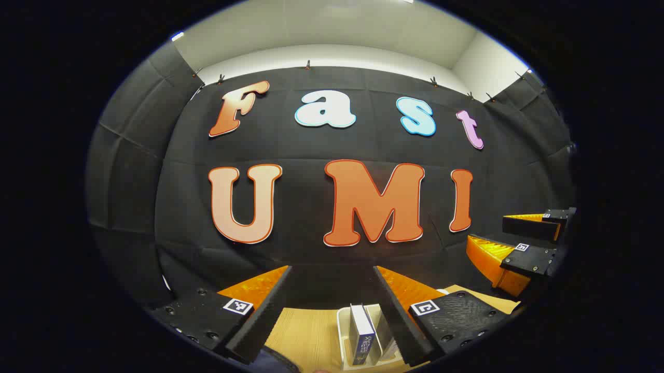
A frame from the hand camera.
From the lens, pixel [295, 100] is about 22.5 inches away.
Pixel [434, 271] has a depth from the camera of 20.8 inches.
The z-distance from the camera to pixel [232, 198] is 20.9 inches.
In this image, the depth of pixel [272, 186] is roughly 20.8 inches.
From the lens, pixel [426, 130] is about 22.5 inches away.
